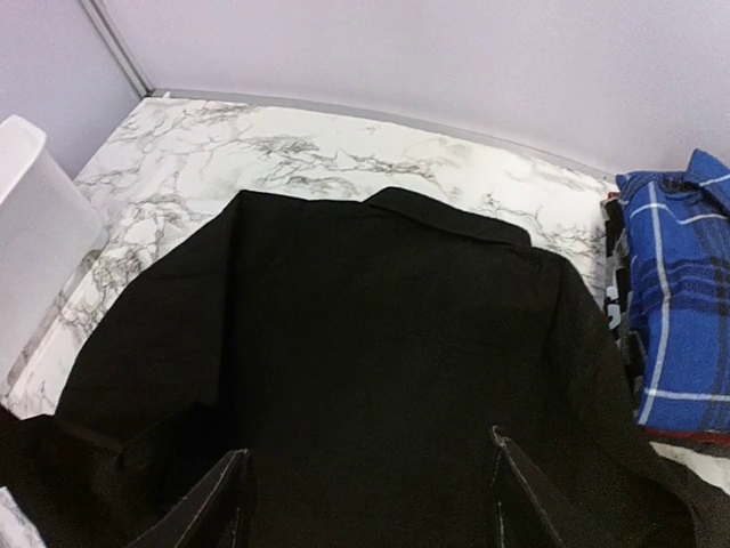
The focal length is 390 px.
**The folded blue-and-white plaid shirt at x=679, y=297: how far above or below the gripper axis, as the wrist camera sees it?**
0.7cm up

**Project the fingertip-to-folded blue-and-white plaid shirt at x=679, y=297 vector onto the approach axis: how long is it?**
About 7.2cm

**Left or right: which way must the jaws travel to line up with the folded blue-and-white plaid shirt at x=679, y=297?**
Right

